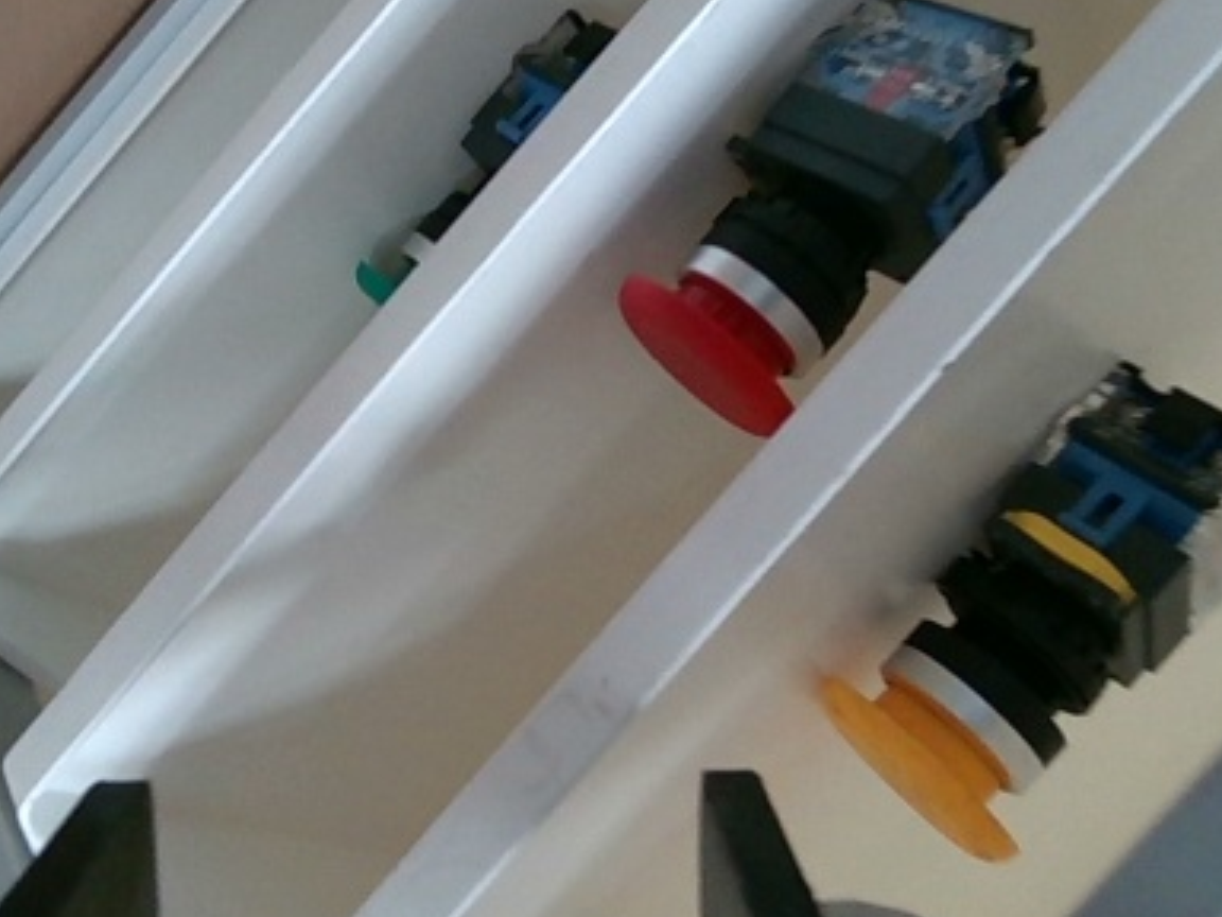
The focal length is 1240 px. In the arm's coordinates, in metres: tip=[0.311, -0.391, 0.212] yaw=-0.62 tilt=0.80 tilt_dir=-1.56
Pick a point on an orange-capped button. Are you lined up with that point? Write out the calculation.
Orange-capped button: at (978, 714)
Where the gripper would land if lowered straight down: (251, 534)
Gap right in the image: about 0.085 m
Gap up in the image: about -0.016 m
Image right, in the arm's axes = (cos(yaw), sin(yaw)) = (cos(-0.62), sin(-0.62)) = (0.814, -0.581)
Image up, in the arm's axes = (-sin(yaw), cos(yaw)) = (0.581, 0.814)
Move = gap right * image right + gap up * image up = 0.085 * (0.814, -0.581) + (-0.016) * (0.581, 0.814) = (0.060, -0.062) m
Target = tip + move = (0.311, -0.391) + (0.060, -0.062) = (0.371, -0.453) m
Length of the move = sqrt(0.060^2 + (-0.062)^2) = 0.086 m
Lined up (within 0.02 m)? 0.086 >= 0.02, so no
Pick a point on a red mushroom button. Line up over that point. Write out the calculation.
Red mushroom button: at (739, 329)
Where the gripper would land if lowered straight down: (251, 534)
Gap right in the image: about 0.082 m
Gap up in the image: about 0.023 m
Image right, in the arm's axes = (cos(yaw), sin(yaw)) = (cos(-0.62), sin(-0.62)) = (0.814, -0.581)
Image up, in the arm's axes = (-sin(yaw), cos(yaw)) = (0.581, 0.814)
Move = gap right * image right + gap up * image up = 0.082 * (0.814, -0.581) + 0.023 * (0.581, 0.814) = (0.080, -0.029) m
Target = tip + move = (0.311, -0.391) + (0.080, -0.029) = (0.391, -0.420) m
Length of the move = sqrt(0.080^2 + (-0.029)^2) = 0.085 m
Already lined up (within 0.02 m)? 0.085 >= 0.02, so no
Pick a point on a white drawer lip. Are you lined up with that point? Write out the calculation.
White drawer lip: at (599, 695)
Where the gripper would land if lowered straight down: (251, 534)
Gap right in the image: about 0.026 m
Gap up in the image: about 0.010 m (measured parallel to the ground, though from here the point appears below the landing spot)
Image right, in the arm's axes = (cos(yaw), sin(yaw)) = (cos(-0.62), sin(-0.62)) = (0.814, -0.581)
Image up, in the arm's axes = (-sin(yaw), cos(yaw)) = (0.581, 0.814)
Move = gap right * image right + gap up * image up = 0.026 * (0.814, -0.581) + 0.010 * (0.581, 0.814) = (0.027, -0.007) m
Target = tip + move = (0.311, -0.391) + (0.027, -0.007) = (0.338, -0.398) m
Length of the move = sqrt(0.027^2 + (-0.007)^2) = 0.028 m
Lined up (within 0.02 m)? 0.028 >= 0.02, so no
